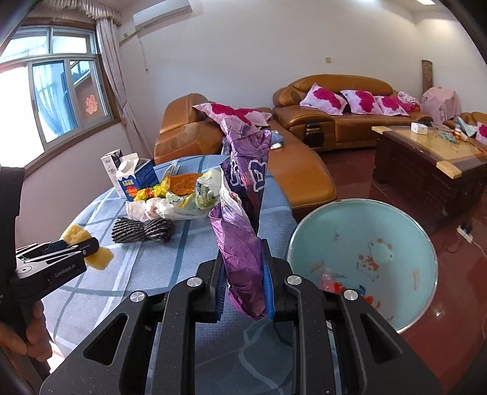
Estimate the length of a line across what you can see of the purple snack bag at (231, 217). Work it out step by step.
True size ≈ 3.3 cm
Edge pixels: (209, 217), (259, 218)
Apparent size = √((259 − 209)² + (218 − 217)²) = 50 px
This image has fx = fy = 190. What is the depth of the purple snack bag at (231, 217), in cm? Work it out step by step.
Depth = focal length × true size ÷ apparent size = 190 × 3.3 ÷ 50 = 12.5 cm
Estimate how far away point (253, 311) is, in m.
0.10
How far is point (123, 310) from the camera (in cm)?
5.3
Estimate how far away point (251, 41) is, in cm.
183.8
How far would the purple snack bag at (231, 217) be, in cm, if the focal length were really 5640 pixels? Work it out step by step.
Depth = focal length × true size ÷ apparent size = 5640 × 3.3 ÷ 50 = 372.2 cm
